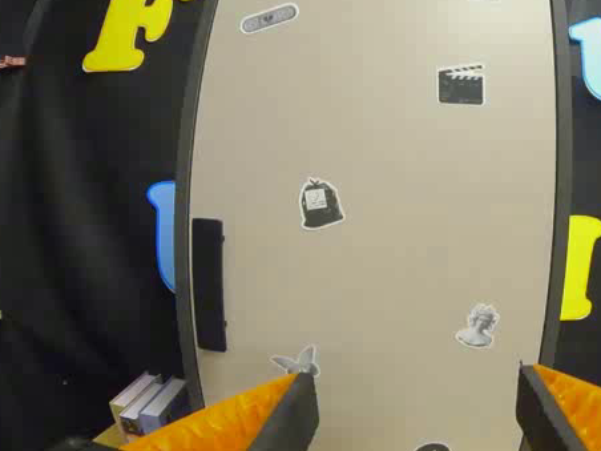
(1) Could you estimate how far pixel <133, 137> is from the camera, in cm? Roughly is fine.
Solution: 92 cm
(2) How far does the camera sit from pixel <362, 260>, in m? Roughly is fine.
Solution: 0.39 m
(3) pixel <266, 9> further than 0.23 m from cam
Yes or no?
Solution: yes
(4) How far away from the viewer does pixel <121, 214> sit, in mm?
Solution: 929 mm
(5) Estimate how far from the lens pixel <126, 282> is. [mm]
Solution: 943 mm
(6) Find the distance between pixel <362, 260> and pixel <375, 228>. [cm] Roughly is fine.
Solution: 4 cm
